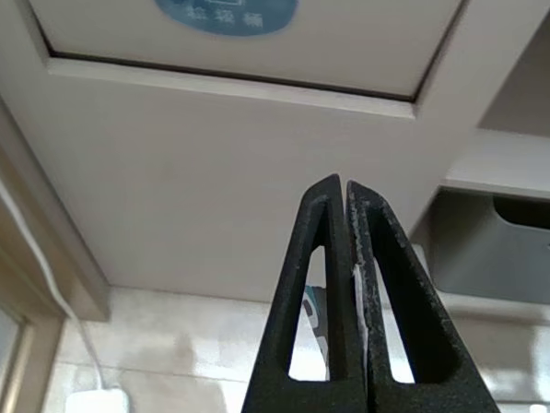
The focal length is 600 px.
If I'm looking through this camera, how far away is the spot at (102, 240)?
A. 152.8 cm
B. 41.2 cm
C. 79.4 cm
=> C.
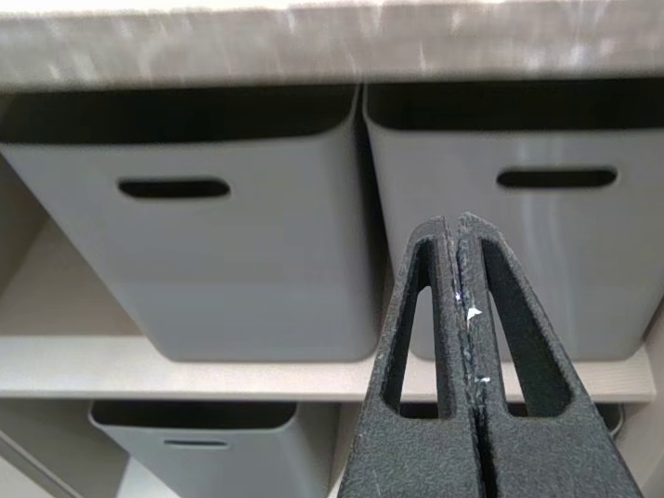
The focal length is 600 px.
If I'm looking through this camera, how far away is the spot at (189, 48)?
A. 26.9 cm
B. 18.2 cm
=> A.
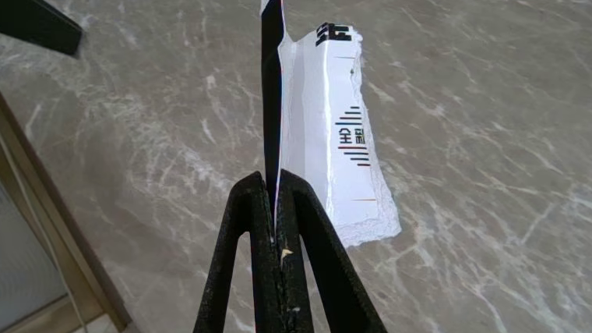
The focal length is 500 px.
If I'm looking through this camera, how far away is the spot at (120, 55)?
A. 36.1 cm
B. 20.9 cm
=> A.
